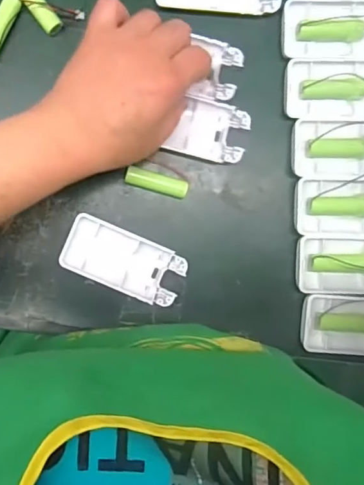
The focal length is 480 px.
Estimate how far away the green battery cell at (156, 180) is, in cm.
38.4
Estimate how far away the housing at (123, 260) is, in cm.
38.5
